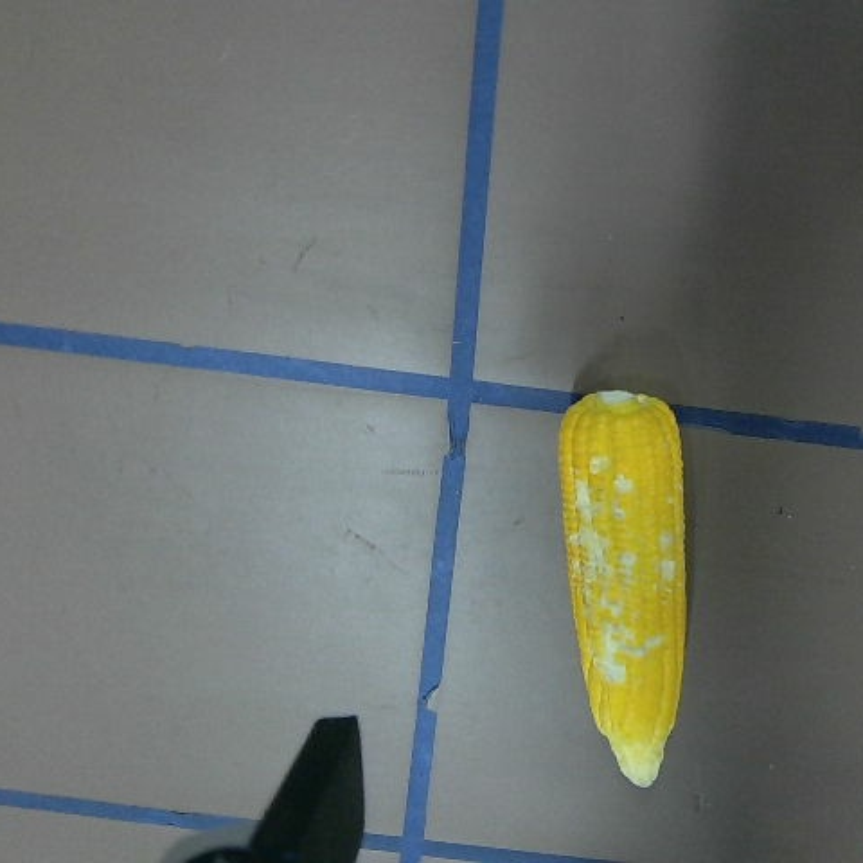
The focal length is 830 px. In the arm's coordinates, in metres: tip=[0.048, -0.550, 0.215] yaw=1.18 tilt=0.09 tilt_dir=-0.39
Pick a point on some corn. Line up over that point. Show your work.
Corn: at (621, 459)
Going straight down, the gripper lands at: (578, 493)
Gap right in the image ≈ 0.016 m
Gap up in the image ≈ 0.014 m
Image right, in the arm's axes = (cos(yaw), sin(yaw)) = (cos(1.18), sin(1.18)) = (0.381, 0.925)
Image up, in the arm's axes = (-sin(yaw), cos(yaw)) = (-0.925, 0.381)
Move = gap right × image right + gap up × image up = 0.016 × (0.381, 0.925) + 0.014 × (-0.925, 0.381) = (-0.007, 0.020) m
Goal = tip + move = (0.048, -0.550) + (-0.007, 0.020) = (0.041, -0.530) m
Distance to move = √((-0.007)² + 0.020²) = 0.021 m
Lined up already (within 0.02 m)? 0.021 ≥ 0.02, so no
